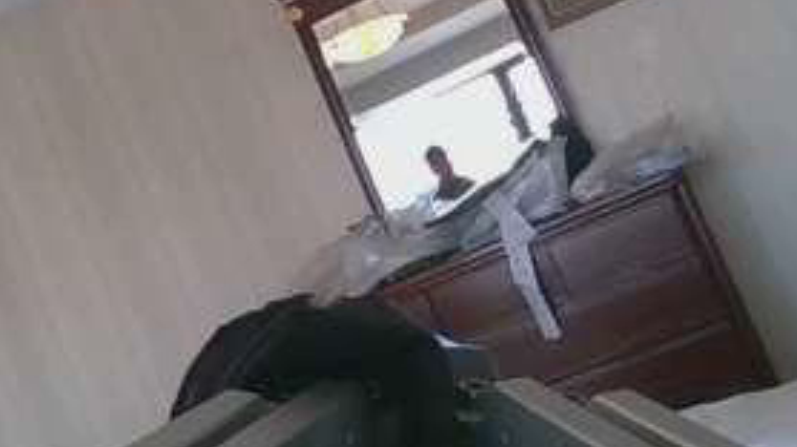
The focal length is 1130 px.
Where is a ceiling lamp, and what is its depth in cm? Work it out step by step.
Position in the image: (365, 41)
Opposite edges: (328, 59), (405, 20)
Size in pixels = sqrt((405 - 328)^2 + (59 - 20)^2) = 86 px
Actual size ≈ 27.6 cm
Depth = focal length * actual size / size in pixels = 1130 * 27.6 / 86 = 362.7 cm
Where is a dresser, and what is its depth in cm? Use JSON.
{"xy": [643, 299], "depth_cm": 291.0}
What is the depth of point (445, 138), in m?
3.519
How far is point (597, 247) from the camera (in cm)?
294.7
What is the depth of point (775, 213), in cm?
326.5
